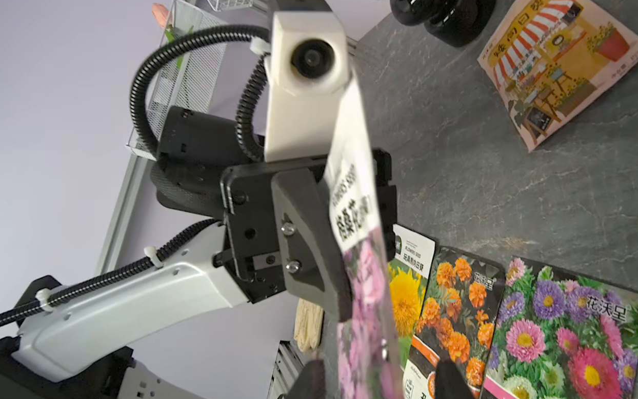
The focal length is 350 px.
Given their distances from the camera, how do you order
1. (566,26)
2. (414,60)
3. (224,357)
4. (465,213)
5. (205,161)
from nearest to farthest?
1. (205,161)
2. (566,26)
3. (465,213)
4. (414,60)
5. (224,357)

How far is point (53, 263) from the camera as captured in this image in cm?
72.5

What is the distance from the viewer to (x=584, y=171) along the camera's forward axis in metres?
0.25

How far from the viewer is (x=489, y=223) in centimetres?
32.8

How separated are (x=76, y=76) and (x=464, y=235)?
2.489 ft

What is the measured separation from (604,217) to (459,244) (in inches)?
5.95

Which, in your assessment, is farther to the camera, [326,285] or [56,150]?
[56,150]

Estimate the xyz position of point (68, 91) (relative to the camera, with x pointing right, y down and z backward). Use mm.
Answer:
(-459, -191, -728)

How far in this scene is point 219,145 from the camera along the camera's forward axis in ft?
0.75

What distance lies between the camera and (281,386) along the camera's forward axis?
792 millimetres

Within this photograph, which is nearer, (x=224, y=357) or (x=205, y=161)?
(x=205, y=161)

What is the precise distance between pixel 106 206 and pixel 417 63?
635mm

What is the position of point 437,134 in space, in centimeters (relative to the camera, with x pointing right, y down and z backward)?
(16.2, -8.2, -44.3)

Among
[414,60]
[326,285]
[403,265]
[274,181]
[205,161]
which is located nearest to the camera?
[326,285]

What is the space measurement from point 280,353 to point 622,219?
77.1cm

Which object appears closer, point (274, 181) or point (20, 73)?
point (274, 181)

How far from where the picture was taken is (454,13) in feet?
1.27

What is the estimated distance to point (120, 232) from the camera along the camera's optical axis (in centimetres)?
73.4

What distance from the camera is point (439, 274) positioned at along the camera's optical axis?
1.237 ft

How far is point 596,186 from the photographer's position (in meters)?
0.23

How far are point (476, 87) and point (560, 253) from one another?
21.5 centimetres

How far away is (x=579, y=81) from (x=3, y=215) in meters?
0.90

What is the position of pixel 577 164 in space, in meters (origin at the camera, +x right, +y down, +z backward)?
(0.213, -0.026, -0.253)
